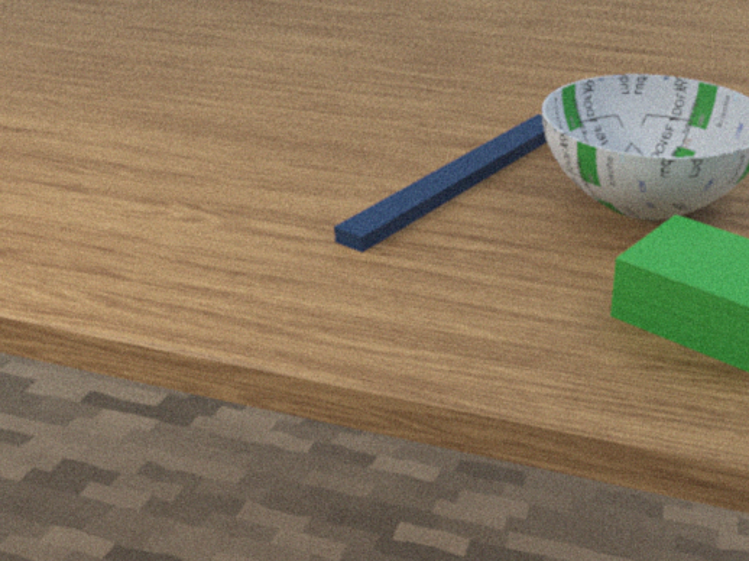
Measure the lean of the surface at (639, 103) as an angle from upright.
around 21 deg
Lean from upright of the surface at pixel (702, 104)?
around 17 deg
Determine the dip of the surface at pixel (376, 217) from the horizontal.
around 1 deg
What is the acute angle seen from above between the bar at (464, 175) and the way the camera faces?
around 42 deg
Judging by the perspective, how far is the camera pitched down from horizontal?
around 31 deg
